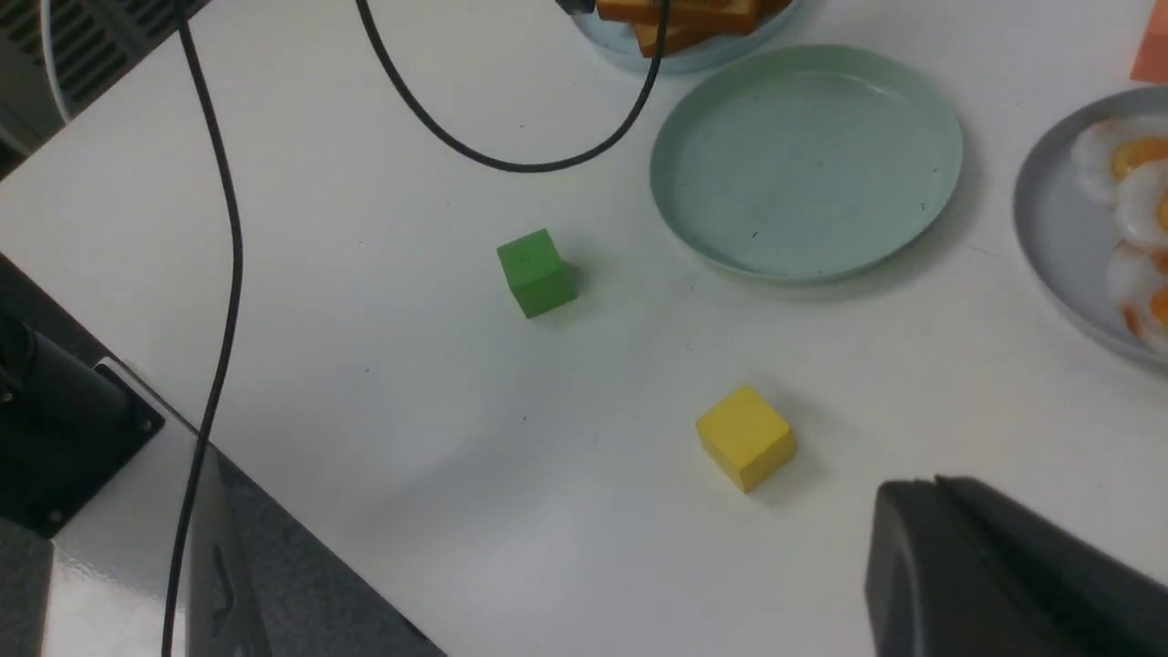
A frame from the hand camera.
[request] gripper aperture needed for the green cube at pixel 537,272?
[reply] 3 cm
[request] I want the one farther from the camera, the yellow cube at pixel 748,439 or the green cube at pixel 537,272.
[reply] the green cube
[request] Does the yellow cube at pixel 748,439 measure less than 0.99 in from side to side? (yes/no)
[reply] no
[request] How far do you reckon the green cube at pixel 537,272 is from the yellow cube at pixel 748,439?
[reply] 17 cm
